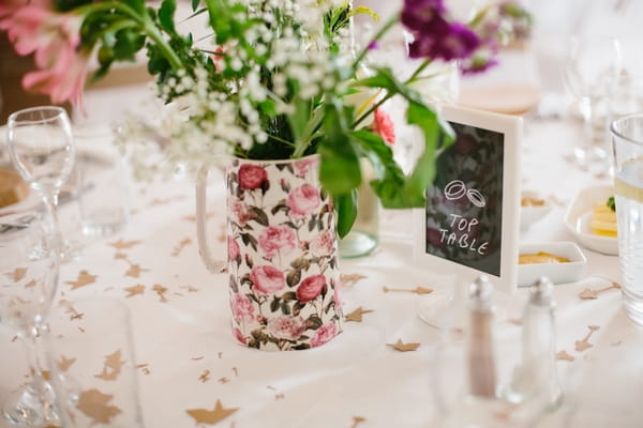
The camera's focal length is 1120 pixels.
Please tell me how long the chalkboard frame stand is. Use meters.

Maybe 0.16 m.

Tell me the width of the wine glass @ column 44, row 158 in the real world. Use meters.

Just about 0.07 m.

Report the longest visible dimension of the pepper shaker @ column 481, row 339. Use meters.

0.09 m end to end.

